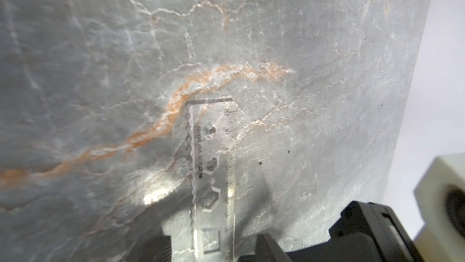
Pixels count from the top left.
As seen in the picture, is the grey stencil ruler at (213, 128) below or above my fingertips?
Above.
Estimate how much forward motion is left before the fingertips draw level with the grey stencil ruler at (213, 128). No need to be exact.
32 millimetres.
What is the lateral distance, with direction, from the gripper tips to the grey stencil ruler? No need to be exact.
Right: 3 millimetres.
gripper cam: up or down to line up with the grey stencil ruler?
Up.
